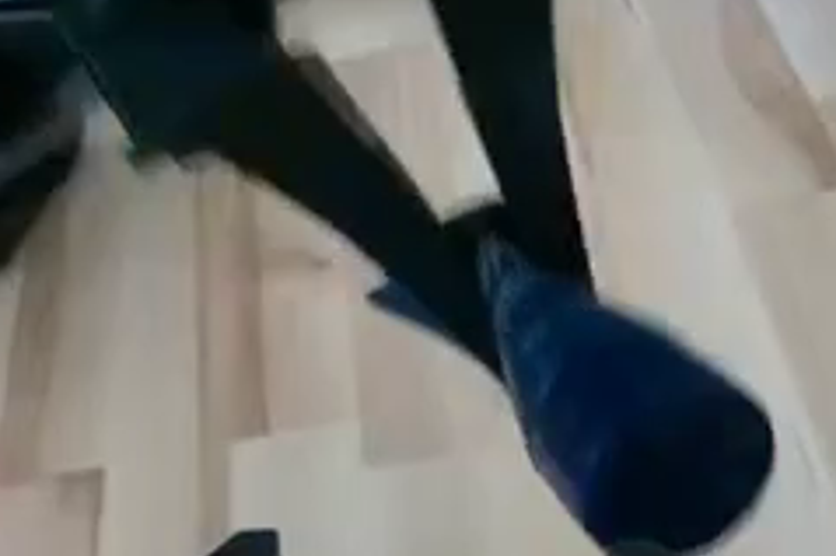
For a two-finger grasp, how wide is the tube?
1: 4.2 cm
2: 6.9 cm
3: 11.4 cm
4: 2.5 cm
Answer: 4: 2.5 cm
